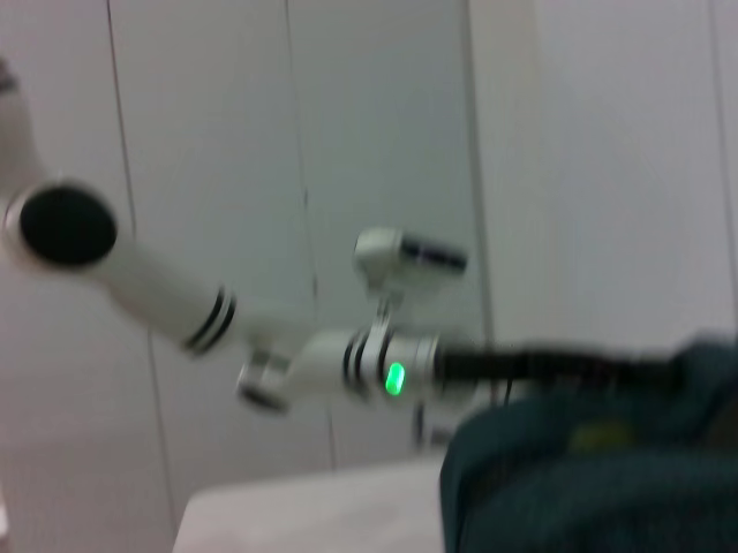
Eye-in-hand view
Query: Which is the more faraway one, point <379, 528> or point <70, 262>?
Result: Point <379, 528>.
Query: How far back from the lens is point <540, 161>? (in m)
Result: 0.985 metres.
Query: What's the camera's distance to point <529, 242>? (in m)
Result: 1.061 metres.
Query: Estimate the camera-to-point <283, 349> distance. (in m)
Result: 0.557 metres.
